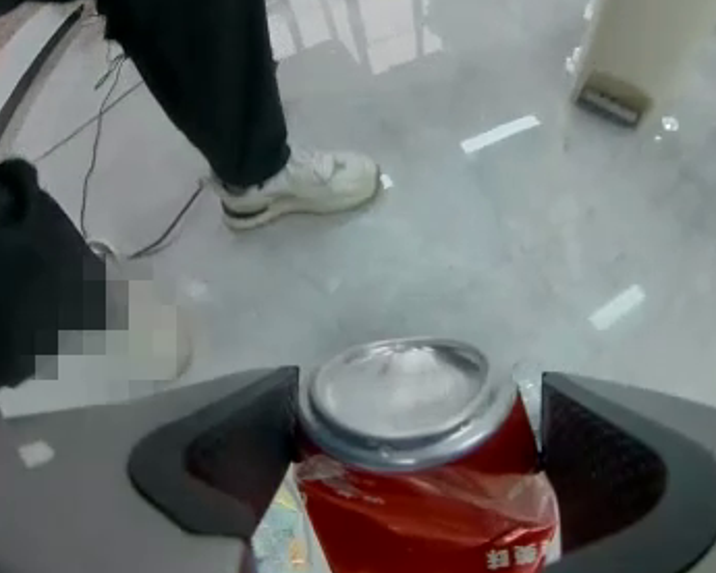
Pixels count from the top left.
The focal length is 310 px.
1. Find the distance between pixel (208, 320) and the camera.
542 millimeters
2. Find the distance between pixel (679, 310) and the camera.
358 millimeters
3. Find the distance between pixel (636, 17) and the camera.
270 millimeters
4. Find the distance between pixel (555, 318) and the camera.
415 millimeters
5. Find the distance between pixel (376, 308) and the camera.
484 millimeters
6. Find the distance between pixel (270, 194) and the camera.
507 millimeters
